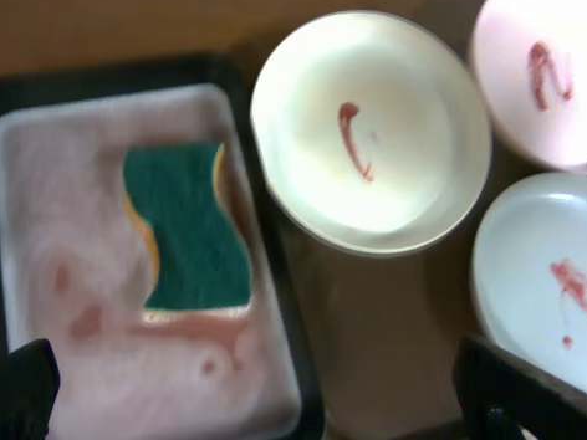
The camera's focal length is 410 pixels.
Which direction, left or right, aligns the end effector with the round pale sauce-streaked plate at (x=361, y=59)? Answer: right
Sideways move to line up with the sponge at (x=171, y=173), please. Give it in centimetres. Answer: 5.7 centimetres left
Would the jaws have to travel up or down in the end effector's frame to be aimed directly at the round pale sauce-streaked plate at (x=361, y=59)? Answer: up
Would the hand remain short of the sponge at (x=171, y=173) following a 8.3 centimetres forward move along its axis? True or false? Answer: true
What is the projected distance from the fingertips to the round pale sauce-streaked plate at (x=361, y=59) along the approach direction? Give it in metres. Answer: ~0.279 metres
